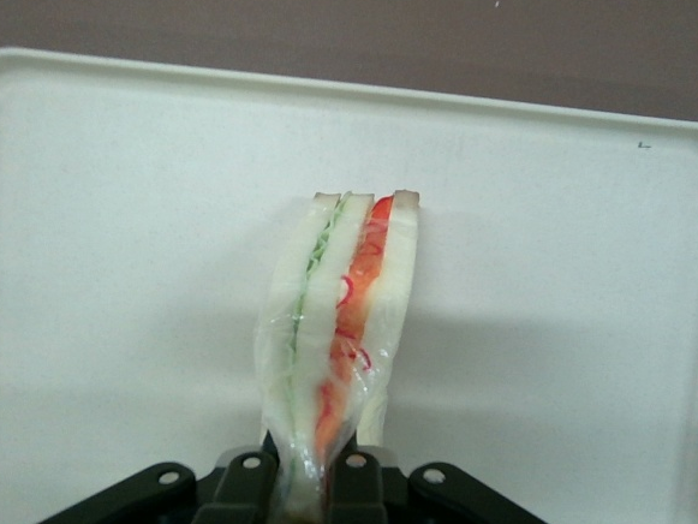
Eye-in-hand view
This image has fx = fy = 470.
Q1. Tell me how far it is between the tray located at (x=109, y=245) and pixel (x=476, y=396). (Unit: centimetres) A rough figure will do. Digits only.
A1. 19

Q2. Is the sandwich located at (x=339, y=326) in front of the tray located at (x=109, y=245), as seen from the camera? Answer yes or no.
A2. Yes

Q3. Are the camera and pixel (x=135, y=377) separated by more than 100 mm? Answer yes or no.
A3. Yes

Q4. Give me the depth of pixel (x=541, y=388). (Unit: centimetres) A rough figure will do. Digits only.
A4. 23

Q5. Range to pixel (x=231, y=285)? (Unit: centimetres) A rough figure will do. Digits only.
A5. 22

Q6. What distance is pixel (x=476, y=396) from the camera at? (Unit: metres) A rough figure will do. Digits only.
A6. 0.23

